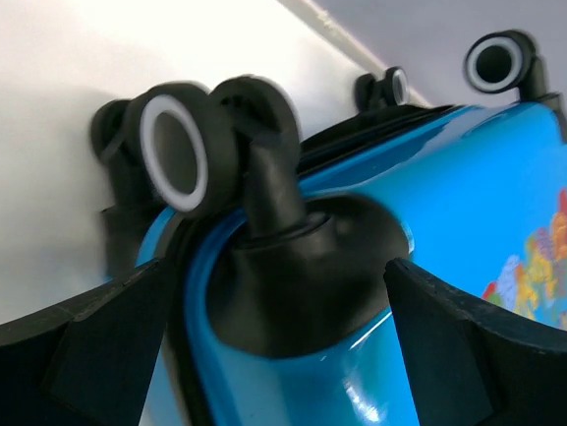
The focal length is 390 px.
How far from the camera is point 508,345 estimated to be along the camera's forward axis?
0.06 metres

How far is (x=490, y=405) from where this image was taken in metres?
0.07

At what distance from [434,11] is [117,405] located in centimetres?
46.3

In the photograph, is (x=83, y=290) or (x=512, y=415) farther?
(x=83, y=290)

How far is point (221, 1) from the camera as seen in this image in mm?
337

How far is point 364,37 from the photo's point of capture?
0.49 metres

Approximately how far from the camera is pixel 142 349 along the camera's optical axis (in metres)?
0.12

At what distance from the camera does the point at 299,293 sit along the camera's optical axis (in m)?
0.13

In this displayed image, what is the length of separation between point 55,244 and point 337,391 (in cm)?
19.8

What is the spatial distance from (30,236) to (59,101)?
3.33 inches

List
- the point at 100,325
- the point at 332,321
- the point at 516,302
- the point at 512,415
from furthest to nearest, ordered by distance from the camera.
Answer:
the point at 516,302
the point at 332,321
the point at 100,325
the point at 512,415

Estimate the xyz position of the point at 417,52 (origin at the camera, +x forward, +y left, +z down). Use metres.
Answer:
(0.500, -0.177, -0.213)

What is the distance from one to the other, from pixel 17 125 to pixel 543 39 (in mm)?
517

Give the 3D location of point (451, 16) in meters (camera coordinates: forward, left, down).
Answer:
(0.414, -0.185, -0.217)

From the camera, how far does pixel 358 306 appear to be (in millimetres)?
137

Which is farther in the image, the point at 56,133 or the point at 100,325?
the point at 56,133

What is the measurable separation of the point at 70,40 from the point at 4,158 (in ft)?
0.28

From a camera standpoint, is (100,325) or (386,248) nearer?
(100,325)

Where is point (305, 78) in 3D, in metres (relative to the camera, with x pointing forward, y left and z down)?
(0.425, -0.025, -0.151)

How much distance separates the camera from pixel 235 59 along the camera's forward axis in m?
0.35

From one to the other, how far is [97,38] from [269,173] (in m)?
0.20

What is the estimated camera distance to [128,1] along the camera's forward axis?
275 mm

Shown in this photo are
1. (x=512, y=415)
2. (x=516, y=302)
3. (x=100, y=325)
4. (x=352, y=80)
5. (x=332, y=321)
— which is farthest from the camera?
(x=352, y=80)
